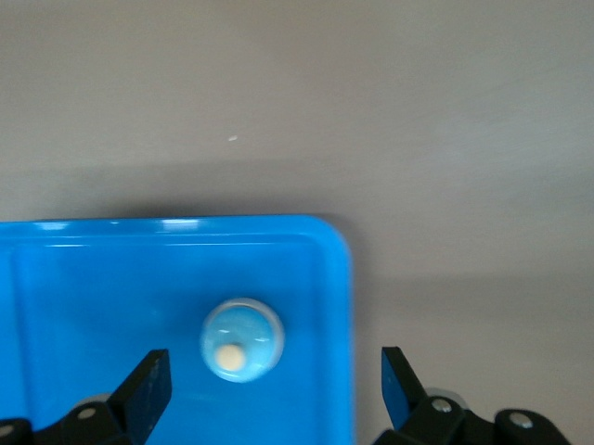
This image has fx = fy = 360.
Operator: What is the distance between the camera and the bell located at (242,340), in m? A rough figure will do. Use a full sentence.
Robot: Looking through the camera, the bell located at (242,340) is about 0.27 m away.
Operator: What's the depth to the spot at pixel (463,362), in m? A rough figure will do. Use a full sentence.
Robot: The camera sees the spot at pixel (463,362) at a depth of 0.29 m.
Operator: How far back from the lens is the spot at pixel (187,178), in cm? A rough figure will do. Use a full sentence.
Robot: The spot at pixel (187,178) lies at roughly 30 cm from the camera.
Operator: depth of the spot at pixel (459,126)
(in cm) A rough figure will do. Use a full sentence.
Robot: The camera sees the spot at pixel (459,126) at a depth of 27 cm.
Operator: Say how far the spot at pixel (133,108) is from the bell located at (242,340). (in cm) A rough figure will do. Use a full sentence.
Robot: The segment joining the spot at pixel (133,108) and the bell located at (242,340) has a length of 21 cm.
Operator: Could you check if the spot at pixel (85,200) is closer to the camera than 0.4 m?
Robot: yes
